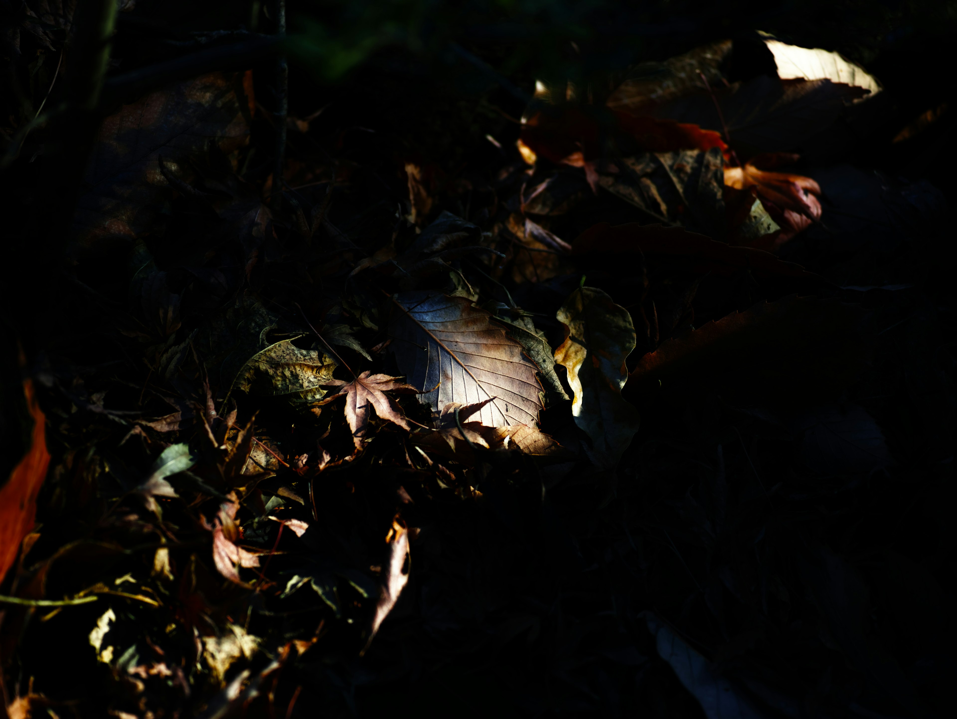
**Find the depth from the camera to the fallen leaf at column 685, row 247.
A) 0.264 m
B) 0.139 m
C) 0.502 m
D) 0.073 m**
A)

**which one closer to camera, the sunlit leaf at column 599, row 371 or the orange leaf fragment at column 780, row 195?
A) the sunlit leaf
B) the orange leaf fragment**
A)

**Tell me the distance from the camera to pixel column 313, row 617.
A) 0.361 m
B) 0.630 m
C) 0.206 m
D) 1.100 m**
C)

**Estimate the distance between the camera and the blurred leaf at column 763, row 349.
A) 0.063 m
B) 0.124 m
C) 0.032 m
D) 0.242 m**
D)

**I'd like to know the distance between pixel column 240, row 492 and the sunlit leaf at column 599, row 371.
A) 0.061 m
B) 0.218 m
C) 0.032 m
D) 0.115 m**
D)

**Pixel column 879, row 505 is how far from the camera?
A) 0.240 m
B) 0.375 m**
A)

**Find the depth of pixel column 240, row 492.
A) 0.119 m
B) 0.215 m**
B)

